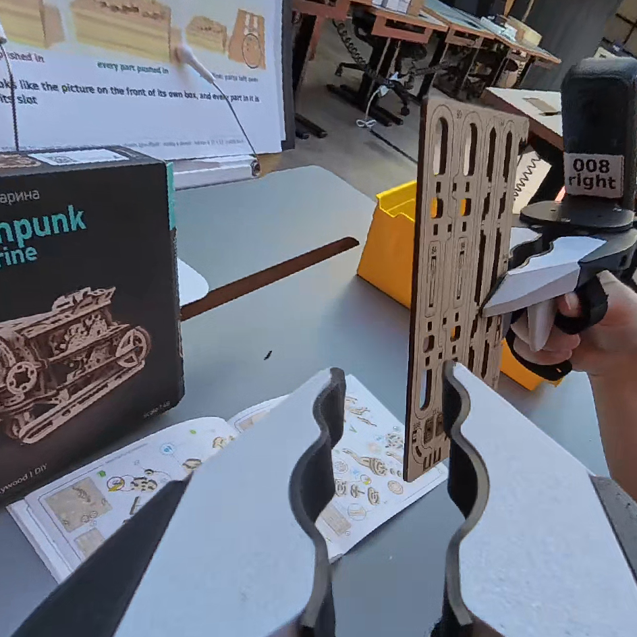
**Say which is nearer to the lens: the point at (x=378, y=117) or the point at (x=606, y=576).**
the point at (x=606, y=576)

**Say which is nearer to the lens: the point at (x=63, y=86) or the point at (x=511, y=521).**
the point at (x=511, y=521)

**Say which is nearer to the lens: the point at (x=507, y=131) or the point at (x=351, y=96).**
the point at (x=507, y=131)

